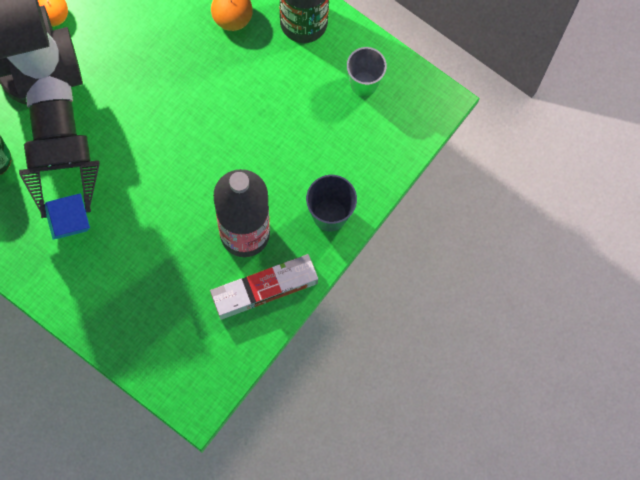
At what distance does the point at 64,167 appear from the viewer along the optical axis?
247.4cm

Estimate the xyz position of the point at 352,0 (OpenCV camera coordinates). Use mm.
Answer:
(77, -571, 3486)

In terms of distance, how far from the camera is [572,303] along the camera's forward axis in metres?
3.31

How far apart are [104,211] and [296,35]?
1.529ft

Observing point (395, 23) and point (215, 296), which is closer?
point (215, 296)

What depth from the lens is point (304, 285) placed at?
2.52m

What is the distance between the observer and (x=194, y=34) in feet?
8.72

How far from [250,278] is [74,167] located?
0.35 meters

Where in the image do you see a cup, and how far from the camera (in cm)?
(365,70), 263.7 cm

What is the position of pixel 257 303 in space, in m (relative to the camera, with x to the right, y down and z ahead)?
(-0.107, 0.109, 2.512)

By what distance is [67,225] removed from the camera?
2442mm

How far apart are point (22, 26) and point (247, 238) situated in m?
0.50

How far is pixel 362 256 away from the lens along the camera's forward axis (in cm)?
332.7

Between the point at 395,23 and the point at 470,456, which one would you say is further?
the point at 395,23

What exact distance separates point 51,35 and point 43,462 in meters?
1.12

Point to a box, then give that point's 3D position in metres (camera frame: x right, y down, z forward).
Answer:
(264, 286), at (-0.095, 0.080, 2.504)

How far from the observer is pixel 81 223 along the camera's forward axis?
8.030ft

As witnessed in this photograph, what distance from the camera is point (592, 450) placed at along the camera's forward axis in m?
3.23
